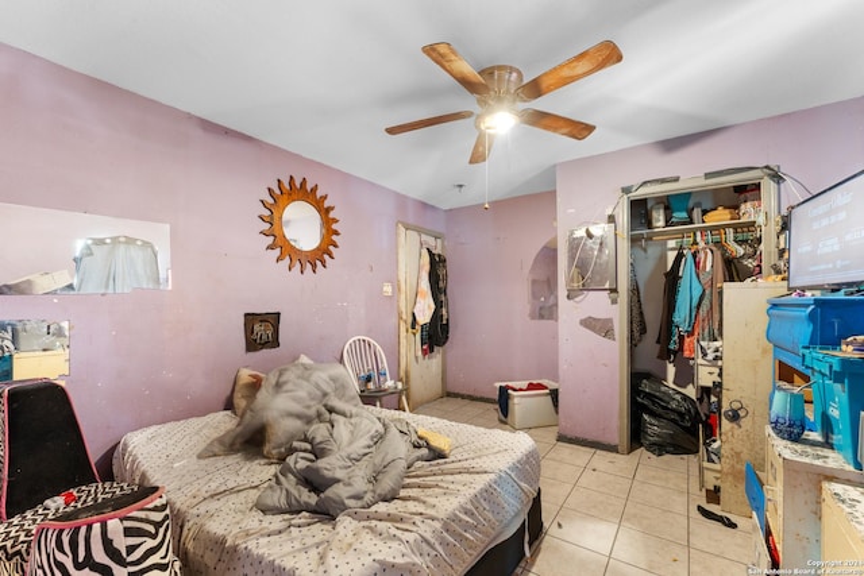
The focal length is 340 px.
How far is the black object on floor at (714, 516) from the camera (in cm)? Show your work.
Edges: (696, 508), (737, 526)
Actual size ≈ 25.1 cm
Size in pixels = √((737 - 696)² + (526 - 508)²) = 45 px
Distance from the camera = focal length × actual size / size in pixels = 340 × 25.1 / 45 = 189.6 cm
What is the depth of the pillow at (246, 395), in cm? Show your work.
Edges: (254, 370), (235, 414)
Actual size ≈ 30.9 cm
Size in pixels = √((254 - 235)² + (414 - 370)²) = 48 px
Distance from the camera = focal length × actual size / size in pixels = 340 × 30.9 / 48 = 218.9 cm
